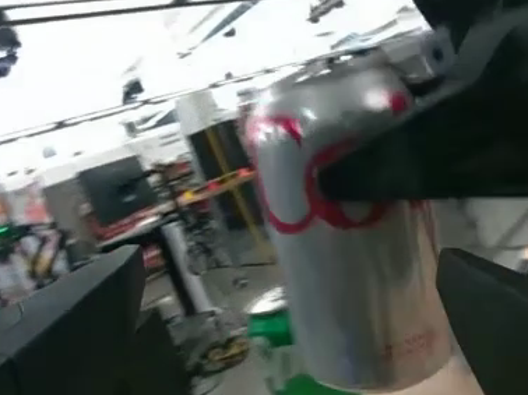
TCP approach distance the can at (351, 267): 0.043 meters
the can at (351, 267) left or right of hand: Right
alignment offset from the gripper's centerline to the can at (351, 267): Right by 0.025 meters and down by 0.025 meters
